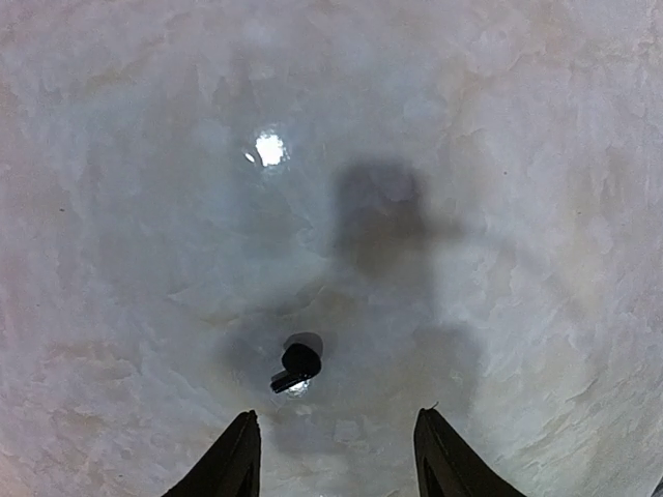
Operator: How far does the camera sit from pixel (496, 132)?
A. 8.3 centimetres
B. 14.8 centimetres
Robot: B
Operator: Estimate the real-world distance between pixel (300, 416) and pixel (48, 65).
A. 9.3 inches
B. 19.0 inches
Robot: A
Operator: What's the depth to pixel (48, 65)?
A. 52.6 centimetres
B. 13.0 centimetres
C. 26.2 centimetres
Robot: B
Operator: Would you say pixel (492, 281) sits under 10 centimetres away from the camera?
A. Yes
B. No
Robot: B
